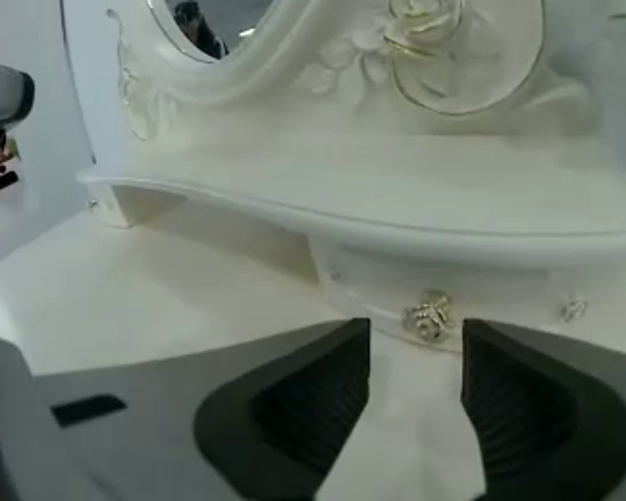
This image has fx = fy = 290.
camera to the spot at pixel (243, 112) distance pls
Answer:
31.7 centimeters.
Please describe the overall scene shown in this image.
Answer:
The image shows a close view of an ornate white dressing table with a raised shelf, carved floral decoration and a framed mirror. A decorative metallic knob is fixed to the front beneath the shelf. The two dark jaws of a gripper extend into the view from the bottom, close to the knob.
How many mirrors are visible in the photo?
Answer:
There is one mirror visible.
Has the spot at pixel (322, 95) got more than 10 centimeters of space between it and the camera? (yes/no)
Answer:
Yes.
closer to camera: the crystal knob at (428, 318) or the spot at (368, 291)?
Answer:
The crystal knob.
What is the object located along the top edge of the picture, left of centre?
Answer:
A mirror in a white frame
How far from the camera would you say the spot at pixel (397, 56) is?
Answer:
17.4 centimeters.
